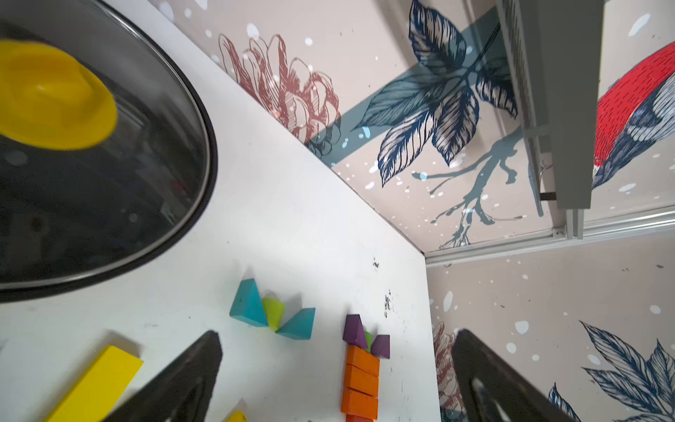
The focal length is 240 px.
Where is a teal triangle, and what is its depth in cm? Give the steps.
Pixel: (247, 311)
Endpoints: (230, 311), (261, 301)
Apparent size = sqrt((261 - 230)^2 + (311 - 301)^2) = 33 px
True size: about 3.6 cm
Depth = focal length * true size / apparent size = 240 * 3.6 / 33 = 26.2 cm
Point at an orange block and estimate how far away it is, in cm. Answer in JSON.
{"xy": [359, 358], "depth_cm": 42.1}
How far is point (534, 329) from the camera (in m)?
0.63
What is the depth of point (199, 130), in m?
0.19
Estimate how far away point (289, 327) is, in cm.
31.8
